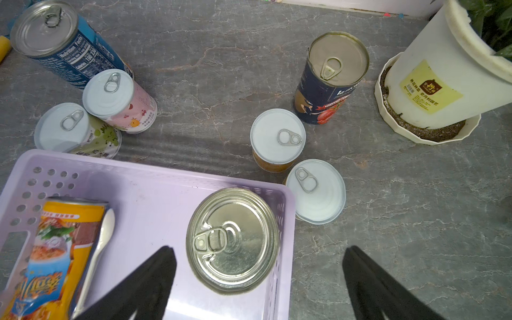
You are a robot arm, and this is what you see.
Is the silver-topped can near (x=232, y=231) less than 10 cm from the gripper's fingertips?
yes
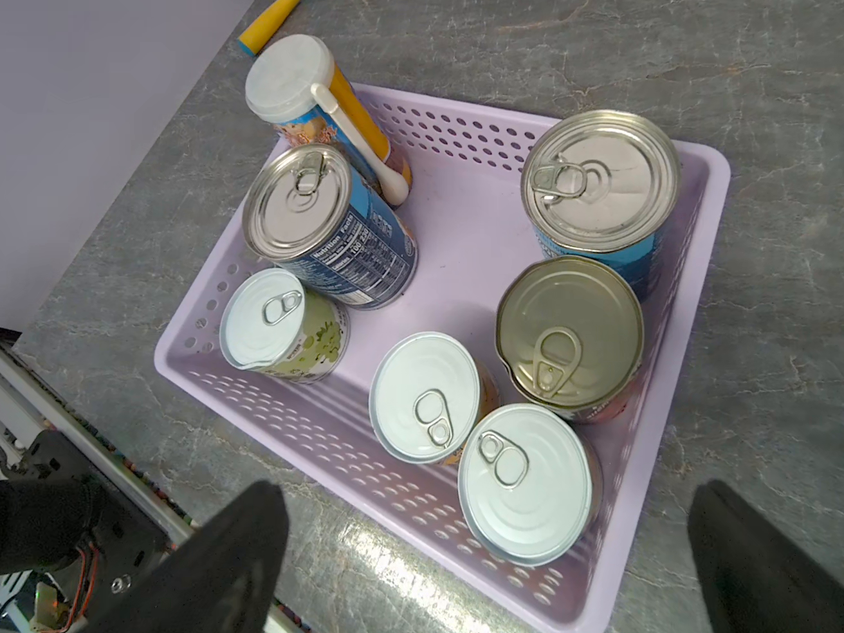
Is the blue soup can near (x=323, y=226) less than 40 cm from the gripper's fingertips?
yes
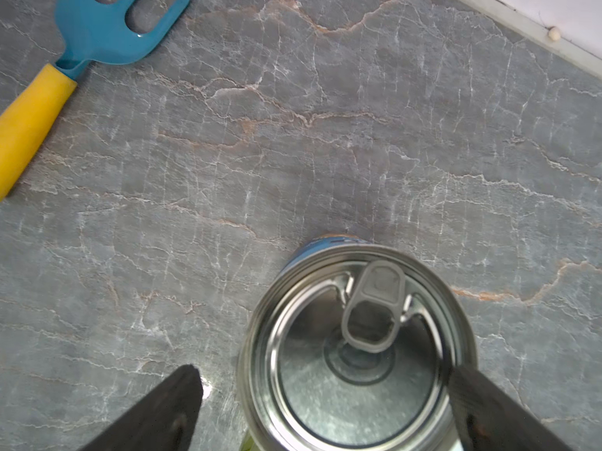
Is the yellow handle less than 40 cm from the gripper's fingertips?
yes
